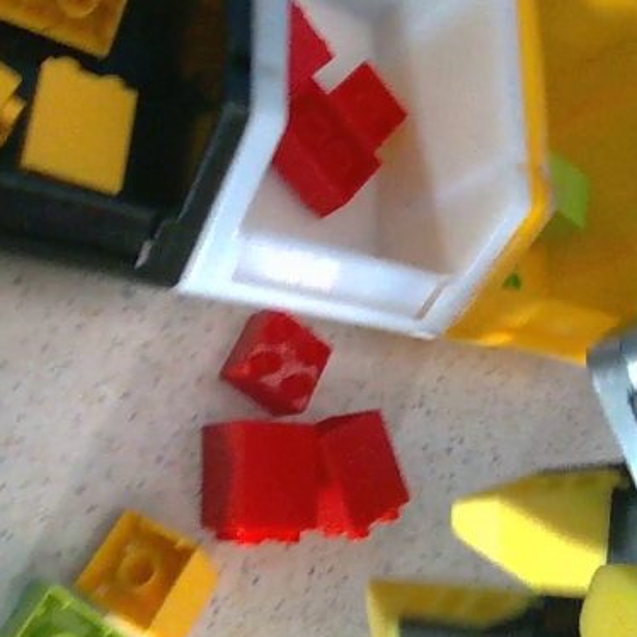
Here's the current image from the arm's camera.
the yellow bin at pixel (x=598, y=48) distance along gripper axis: 32 centimetres
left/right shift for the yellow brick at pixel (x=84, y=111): 6 centimetres left
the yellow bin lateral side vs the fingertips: right
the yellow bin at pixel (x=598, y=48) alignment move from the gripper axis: 18 centimetres right; 6 centimetres up
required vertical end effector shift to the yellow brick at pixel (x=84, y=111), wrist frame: 4 centimetres up
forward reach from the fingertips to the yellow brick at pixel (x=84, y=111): 16 centimetres
